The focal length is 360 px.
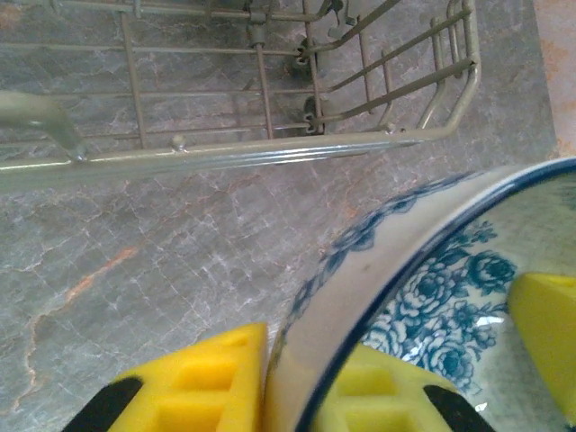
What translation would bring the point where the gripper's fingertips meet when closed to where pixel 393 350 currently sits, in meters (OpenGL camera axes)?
(0.034, -0.008, -0.020)

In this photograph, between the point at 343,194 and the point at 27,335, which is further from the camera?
the point at 343,194

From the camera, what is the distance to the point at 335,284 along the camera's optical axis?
0.063 metres

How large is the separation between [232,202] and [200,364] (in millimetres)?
216

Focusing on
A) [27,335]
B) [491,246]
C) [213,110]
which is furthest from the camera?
[213,110]

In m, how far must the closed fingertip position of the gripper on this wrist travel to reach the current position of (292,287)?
0.212

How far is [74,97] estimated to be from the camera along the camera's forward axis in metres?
0.237

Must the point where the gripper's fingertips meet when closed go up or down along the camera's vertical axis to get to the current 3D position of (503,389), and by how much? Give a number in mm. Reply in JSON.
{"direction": "down", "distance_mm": 24}

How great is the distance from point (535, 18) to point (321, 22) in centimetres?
32.6

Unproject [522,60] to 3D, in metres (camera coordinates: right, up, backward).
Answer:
(0.297, 0.194, -0.436)

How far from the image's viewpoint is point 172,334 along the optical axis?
10.35 inches

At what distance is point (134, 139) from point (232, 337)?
0.210 metres

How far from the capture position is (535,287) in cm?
10.5

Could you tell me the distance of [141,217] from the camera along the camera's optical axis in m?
0.255

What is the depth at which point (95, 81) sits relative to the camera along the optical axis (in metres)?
0.243

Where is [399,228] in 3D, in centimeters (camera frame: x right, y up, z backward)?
(2.0, -0.2, -6.2)

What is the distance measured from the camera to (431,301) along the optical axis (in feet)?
0.368

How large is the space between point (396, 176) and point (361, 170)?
43 millimetres

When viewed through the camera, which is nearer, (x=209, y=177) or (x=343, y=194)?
(x=209, y=177)

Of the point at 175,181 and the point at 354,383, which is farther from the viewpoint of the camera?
the point at 175,181

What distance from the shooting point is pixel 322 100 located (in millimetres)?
318

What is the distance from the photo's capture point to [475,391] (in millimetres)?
119

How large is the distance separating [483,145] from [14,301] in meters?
0.463

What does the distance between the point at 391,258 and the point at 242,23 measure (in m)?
0.288

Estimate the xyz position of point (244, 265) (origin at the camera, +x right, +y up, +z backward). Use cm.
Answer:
(-3.2, -4.0, -28.6)

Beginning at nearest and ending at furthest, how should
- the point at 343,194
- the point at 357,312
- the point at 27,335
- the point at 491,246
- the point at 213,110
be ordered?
the point at 357,312 < the point at 491,246 < the point at 27,335 < the point at 213,110 < the point at 343,194

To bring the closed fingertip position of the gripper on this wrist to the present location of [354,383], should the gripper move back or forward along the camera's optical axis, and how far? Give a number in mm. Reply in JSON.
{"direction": "back", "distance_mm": 25}
